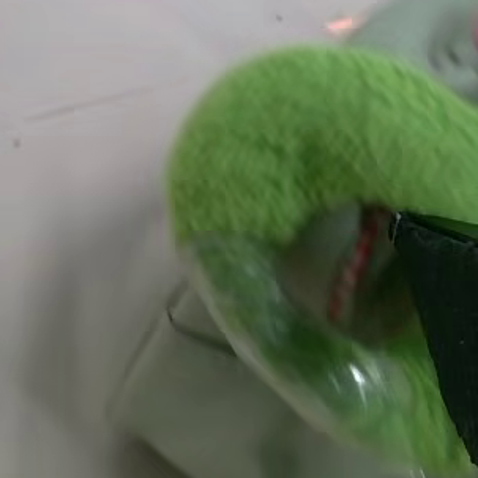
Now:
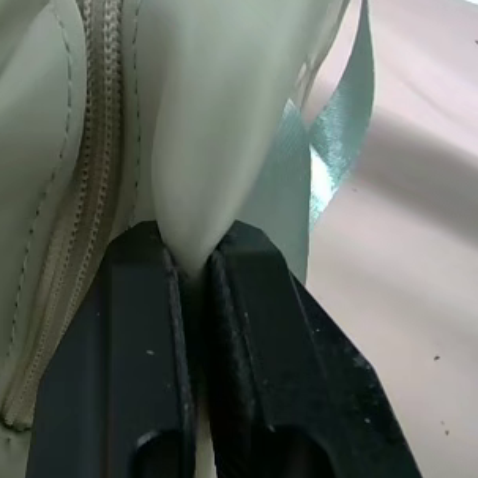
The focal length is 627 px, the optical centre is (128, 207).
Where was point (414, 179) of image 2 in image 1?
out of view
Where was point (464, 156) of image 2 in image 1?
out of view
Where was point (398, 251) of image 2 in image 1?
out of view
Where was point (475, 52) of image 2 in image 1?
out of view
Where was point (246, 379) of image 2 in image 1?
on the gripper
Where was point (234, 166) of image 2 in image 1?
out of view
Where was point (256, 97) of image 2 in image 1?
out of view
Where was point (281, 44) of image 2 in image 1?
out of view
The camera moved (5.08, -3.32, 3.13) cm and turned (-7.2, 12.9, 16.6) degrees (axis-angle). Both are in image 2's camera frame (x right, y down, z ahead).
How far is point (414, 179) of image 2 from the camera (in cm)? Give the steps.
Same point in image 1: out of view, so can't triangulate
Depth by eye ≈ 35.4 cm
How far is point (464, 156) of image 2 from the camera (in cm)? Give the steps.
Same point in image 1: out of view, so can't triangulate
Depth by eye ≈ 38.3 cm
